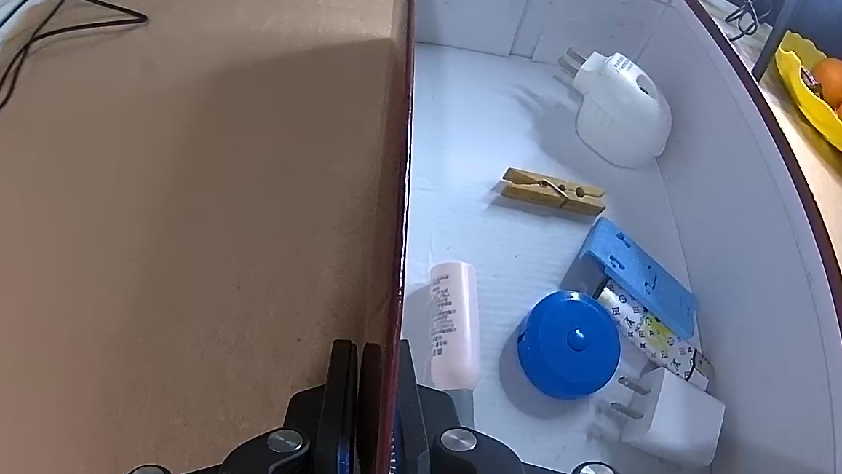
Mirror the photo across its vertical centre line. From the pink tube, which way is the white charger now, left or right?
left
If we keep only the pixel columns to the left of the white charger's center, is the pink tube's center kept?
yes
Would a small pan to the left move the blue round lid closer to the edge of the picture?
yes
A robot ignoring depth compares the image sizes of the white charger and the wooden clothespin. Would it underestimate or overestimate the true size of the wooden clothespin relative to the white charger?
underestimate
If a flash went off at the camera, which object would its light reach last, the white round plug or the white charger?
the white round plug
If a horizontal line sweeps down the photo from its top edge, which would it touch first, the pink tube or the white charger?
the pink tube
